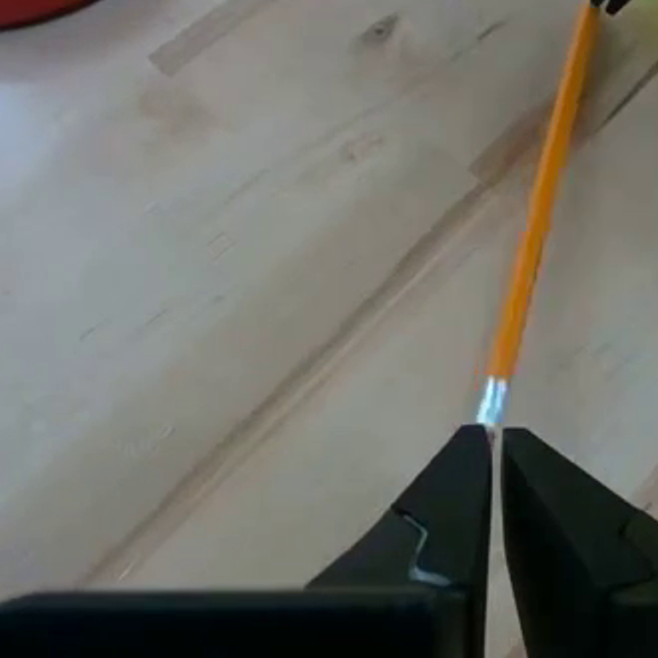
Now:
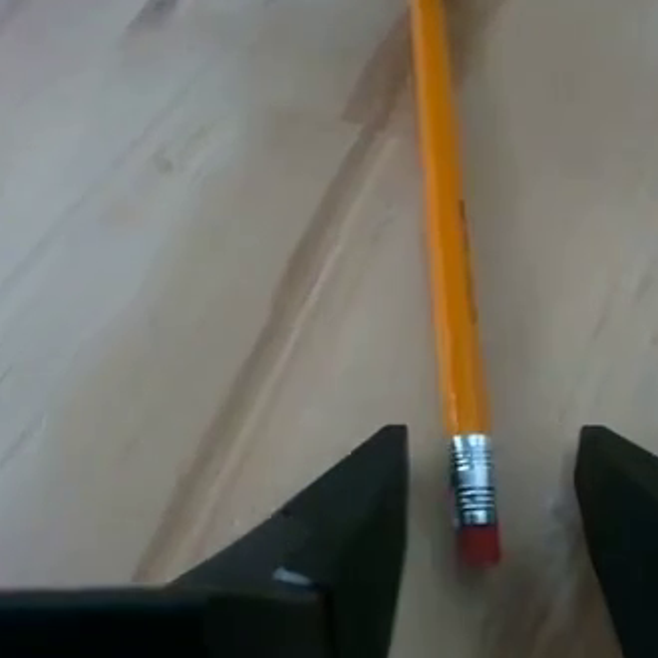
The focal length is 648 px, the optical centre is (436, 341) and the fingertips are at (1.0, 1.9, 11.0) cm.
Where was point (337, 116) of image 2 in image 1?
[466, 166]
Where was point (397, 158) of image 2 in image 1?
[495, 210]
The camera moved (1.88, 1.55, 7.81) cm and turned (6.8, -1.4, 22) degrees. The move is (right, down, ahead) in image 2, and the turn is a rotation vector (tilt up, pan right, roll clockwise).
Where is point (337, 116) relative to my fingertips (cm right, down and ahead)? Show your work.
In image 1: (466, 166)
Lens distortion: small
Corrected for the turn = (466, 166) rotated by (-6.8, 1.4, -22) degrees = (429, 243)
Disparity in y = 243 - 116 = 127 px
Pixels from centre = 243 - 341 = -98 px
Depth = (focal length · move down - pixels from centre · move ahead) / disparity = (648 · 1.55 - (-98) · 7.81) / 127 = (1004.4 - (-765.38)) / 127 = 1769.78 / 127 = 13.9 cm
Right of the camera = (x - centre x) · depth / focal length = (337 - 436) · 13.9 / 648 = -2.1 cm
Down from the camera = (y - centre y) · depth / focal length = (116 - 341) · 13.9 / 648 = -4.8 cm
Offset = (right, down, depth) - fingertips = (-2.1, -4.8, 13.9) - (1.0, 1.9, 11.0) = (-3.1, -6.7, 2.9) cm
If I closed now, would that point be between the fingertips? no
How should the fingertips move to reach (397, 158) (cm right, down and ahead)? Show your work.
In image 1: (495, 210)
Lens distortion: small
Corrected for the turn = (495, 210) rotated by (-6.8, 1.4, -22) degrees = (471, 271)
Disparity in y = 271 - 158 = 113 px
Pixels from centre = 271 - 341 = -70 px
Depth = (focal length · move down - pixels from centre · move ahead) / disparity = (648 · 1.55 - (-70) · 7.81) / 113 = (1004.4 - (-546.7)) / 113 = 1551.1 / 113 = 13.7 cm
Right of the camera = (x - centre x) · depth / focal length = (397 - 436) · 13.7 / 648 = -0.8 cm
Down from the camera = (y - centre y) · depth / focal length = (158 - 341) · 13.7 / 648 = -3.9 cm
Offset = (right, down, depth) - fingertips = (-0.8, -3.9, 13.7) - (1.0, 1.9, 11.0) = (-1.8, -5.8, 2.7) cm
If I closed now, would that point be between the fingertips? no
